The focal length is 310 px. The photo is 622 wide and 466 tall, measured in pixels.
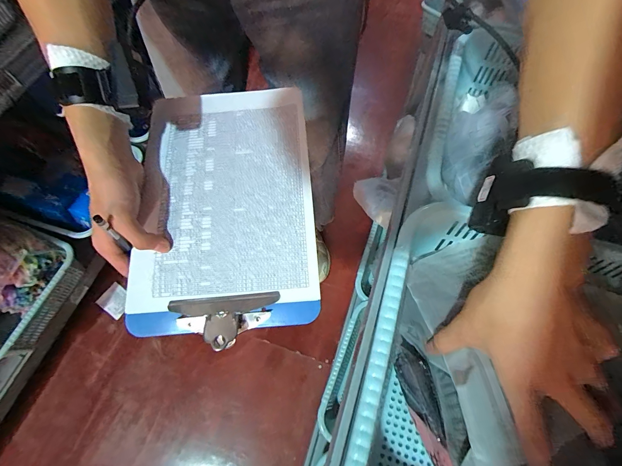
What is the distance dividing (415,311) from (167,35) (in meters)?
0.563

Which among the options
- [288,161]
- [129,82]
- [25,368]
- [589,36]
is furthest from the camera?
[25,368]

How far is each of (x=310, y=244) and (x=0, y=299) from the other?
0.754 meters

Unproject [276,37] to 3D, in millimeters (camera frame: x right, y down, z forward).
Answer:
(-56, -316, 502)

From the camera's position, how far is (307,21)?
483 millimetres

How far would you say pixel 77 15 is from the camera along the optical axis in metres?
0.320

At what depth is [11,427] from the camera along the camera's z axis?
28.74 inches

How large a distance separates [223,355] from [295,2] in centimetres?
90.6

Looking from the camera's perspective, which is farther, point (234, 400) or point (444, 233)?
point (234, 400)

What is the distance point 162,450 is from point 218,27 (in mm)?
970

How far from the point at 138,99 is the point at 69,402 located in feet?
2.958

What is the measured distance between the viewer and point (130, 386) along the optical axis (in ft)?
2.855

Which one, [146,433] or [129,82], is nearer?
[129,82]

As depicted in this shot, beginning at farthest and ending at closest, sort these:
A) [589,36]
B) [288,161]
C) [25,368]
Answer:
[25,368] → [288,161] → [589,36]

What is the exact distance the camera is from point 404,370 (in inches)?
11.69

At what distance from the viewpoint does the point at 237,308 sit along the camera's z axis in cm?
33.4

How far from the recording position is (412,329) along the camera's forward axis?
0.336 m

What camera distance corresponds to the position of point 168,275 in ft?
1.152

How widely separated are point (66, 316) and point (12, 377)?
16.0 centimetres

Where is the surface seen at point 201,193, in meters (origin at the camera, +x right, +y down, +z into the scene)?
(-0.134, -0.049, 0.382)

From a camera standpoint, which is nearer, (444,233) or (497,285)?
(497,285)

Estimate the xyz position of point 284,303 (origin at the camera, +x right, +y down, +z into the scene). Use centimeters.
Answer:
(-3.0, 8.0, 34.9)

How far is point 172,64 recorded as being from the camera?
54.7 centimetres
